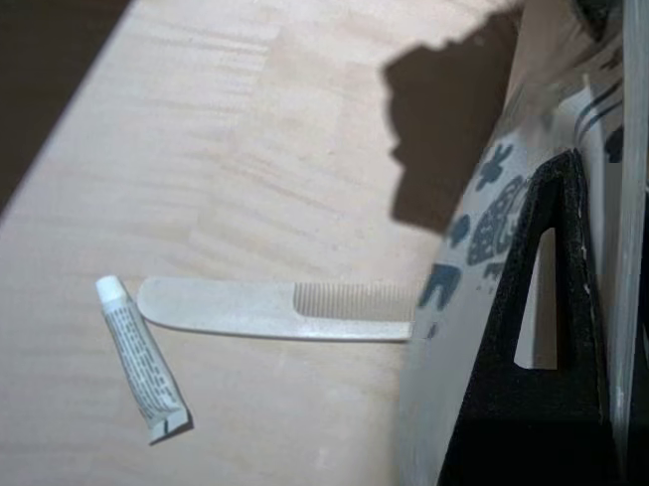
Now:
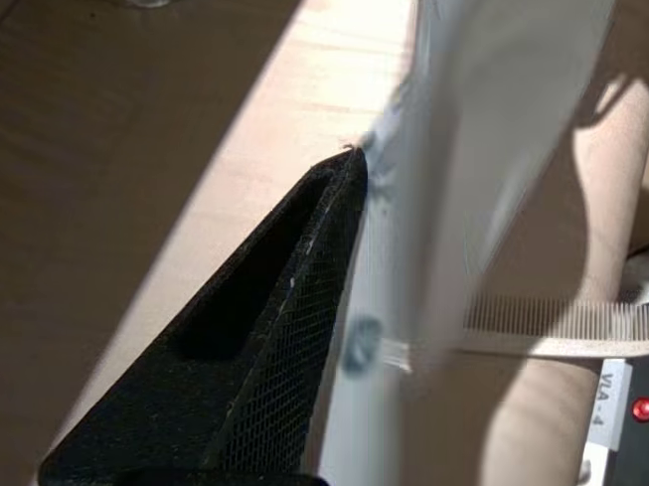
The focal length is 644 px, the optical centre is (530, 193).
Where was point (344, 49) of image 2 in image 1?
[185, 44]
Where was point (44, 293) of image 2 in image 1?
out of view
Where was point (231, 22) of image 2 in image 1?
[54, 12]
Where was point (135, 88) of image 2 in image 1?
out of view
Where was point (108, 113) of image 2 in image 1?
out of view
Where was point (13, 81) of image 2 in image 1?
out of view
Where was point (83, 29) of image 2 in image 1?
out of view
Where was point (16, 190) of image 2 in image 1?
out of view
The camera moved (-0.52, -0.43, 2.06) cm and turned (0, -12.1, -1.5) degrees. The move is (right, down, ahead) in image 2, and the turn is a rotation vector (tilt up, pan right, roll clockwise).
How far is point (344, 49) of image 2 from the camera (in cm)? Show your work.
Match in image 1: (185, 44)
Lens distortion: small
Without the rotation = (185, 44) rotated by (0, 12.1, 1.5) degrees = (348, 50)
Disparity in x = 348 - 344 = 4 px, too small to triangulate
Estimated depth ≈ 34.7 cm
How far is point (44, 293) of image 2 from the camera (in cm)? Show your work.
Match in image 1: out of view, so can't triangulate
Estimated depth ≈ 28.1 cm
